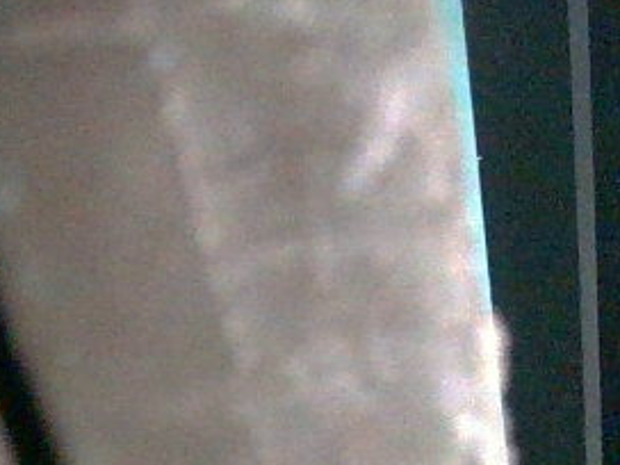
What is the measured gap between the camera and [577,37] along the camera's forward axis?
1.914ft

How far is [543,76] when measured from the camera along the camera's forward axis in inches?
23.31

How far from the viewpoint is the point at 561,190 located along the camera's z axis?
60.9cm

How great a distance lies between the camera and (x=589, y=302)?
2.085 feet
